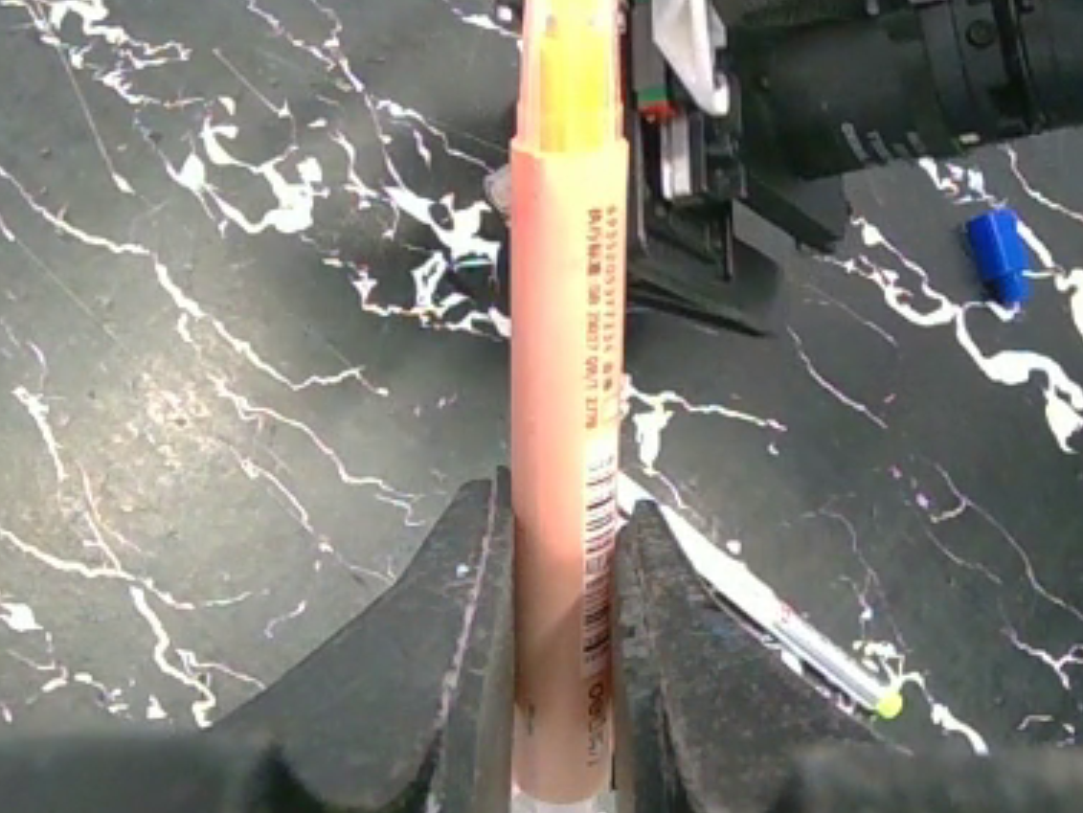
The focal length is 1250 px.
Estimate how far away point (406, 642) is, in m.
0.094
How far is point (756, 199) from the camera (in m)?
0.291
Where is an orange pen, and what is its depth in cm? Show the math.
Position in the image: (573, 145)
Edge pixels: (512, 336), (621, 338)
Span in the image = √((621 − 512)² + (338 − 336)²) = 109 px
Real span ≈ 1.0 cm
Distance from the camera = focal length × real span ÷ span in the image = 1250 × 1.0 ÷ 109 = 11.5 cm
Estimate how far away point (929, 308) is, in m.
0.435
